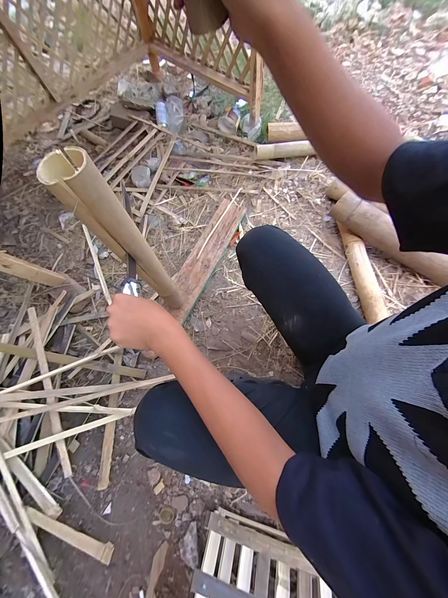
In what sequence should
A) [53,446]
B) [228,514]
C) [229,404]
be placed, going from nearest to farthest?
[229,404]
[228,514]
[53,446]

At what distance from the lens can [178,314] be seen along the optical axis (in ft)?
2.392

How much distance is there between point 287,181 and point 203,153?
0.430 meters

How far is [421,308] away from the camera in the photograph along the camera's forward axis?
9.90 inches

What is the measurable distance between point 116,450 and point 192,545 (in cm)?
32.1

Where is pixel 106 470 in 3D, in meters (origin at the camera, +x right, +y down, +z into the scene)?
(-0.345, 0.503, 0.595)

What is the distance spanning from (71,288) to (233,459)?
2.762 feet

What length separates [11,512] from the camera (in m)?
0.518

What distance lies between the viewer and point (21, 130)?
999mm

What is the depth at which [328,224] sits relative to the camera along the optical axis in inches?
34.52

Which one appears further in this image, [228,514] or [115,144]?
[115,144]

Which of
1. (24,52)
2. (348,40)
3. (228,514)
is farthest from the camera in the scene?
(348,40)

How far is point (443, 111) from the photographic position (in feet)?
3.243

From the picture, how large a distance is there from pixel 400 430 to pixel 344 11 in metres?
2.235

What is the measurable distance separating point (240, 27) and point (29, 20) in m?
1.309

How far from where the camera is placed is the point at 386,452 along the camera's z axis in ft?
0.730

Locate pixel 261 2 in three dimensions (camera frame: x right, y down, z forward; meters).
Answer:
(0.034, -0.264, 0.180)

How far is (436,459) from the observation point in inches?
6.56

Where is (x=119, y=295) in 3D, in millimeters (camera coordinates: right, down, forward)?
(-166, -6, 321)

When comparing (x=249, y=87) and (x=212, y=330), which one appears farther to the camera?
(x=249, y=87)

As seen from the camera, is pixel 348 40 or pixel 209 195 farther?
pixel 348 40

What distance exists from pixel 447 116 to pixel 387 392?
148.3 centimetres

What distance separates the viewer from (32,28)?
0.831 metres
